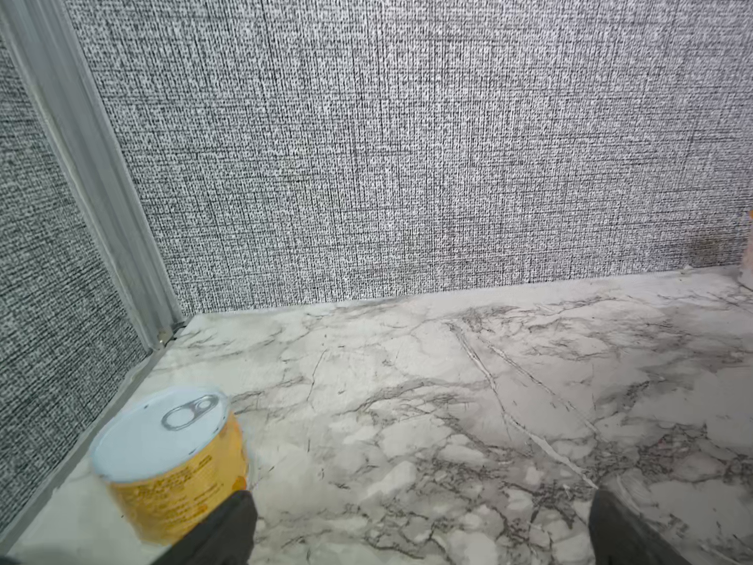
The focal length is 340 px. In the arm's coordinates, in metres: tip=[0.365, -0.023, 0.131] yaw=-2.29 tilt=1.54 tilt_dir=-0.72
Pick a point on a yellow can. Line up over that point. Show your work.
Yellow can: at (166, 456)
Where the gripper would land: below the picture
Error right in the picture ≈ -0.142 m
Error up in the picture ≈ 0.075 m
Picture right, in the arm's axes = (cos(yaw), sin(yaw)) = (cos(-2.29), sin(-2.29)) = (-0.659, -0.752)
Picture up, in the arm's axes = (-sin(yaw), cos(yaw)) = (0.752, -0.659)
Move = error right · picture right + error up · picture up = -0.142 · (-0.659, -0.752) + 0.075 · (0.752, -0.659) = (0.150, 0.057) m
New position = tip + move = (0.365, -0.023) + (0.150, 0.057) = (0.515, 0.034) m
Distance to move = √(0.150² + 0.057²) = 0.160 m
Already lined up (within 0.02 m)? 0.160 ≥ 0.02, so no
